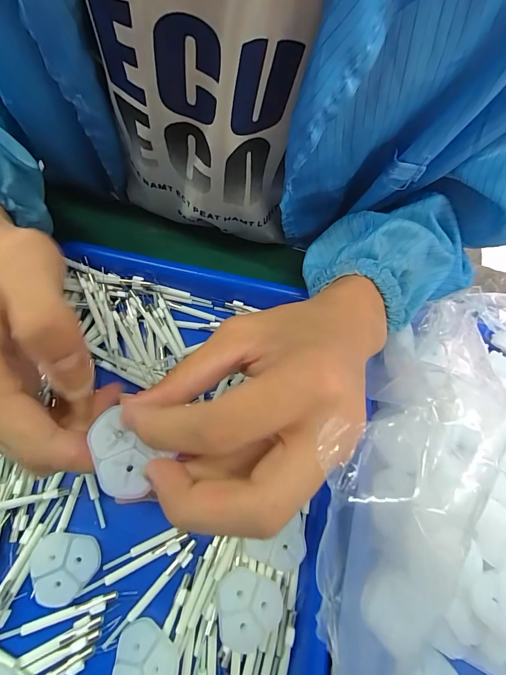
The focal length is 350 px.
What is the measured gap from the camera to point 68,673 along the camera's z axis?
189 millimetres

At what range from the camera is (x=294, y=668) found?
0.194m

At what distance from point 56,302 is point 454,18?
206 mm

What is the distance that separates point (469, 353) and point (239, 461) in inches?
6.94

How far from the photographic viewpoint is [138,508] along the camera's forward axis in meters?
0.227

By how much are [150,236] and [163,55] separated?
162mm

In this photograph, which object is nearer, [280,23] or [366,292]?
[280,23]

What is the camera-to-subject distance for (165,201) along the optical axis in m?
0.285

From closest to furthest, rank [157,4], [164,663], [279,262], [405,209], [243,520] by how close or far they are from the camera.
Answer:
[243,520] < [157,4] < [164,663] < [405,209] < [279,262]

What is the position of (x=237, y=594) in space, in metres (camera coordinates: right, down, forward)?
(-0.009, 0.145, 0.196)

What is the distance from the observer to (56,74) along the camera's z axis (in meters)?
0.204

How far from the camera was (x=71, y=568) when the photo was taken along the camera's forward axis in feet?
0.674

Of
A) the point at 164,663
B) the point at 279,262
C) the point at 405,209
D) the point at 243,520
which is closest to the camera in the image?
the point at 243,520

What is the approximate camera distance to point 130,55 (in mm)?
172

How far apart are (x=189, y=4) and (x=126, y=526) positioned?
0.277 meters

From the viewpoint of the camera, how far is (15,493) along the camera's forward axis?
0.217 meters

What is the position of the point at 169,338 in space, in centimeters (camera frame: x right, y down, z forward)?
(-6.2, 0.1, 25.9)

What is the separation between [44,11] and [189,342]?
0.644 ft

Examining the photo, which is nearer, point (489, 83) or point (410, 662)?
point (489, 83)

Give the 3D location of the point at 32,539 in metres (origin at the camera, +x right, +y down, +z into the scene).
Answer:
(-0.134, 0.123, 0.212)

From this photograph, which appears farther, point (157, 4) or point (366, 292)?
point (366, 292)

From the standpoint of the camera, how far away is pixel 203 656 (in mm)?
197

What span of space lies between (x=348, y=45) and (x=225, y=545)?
0.867 feet
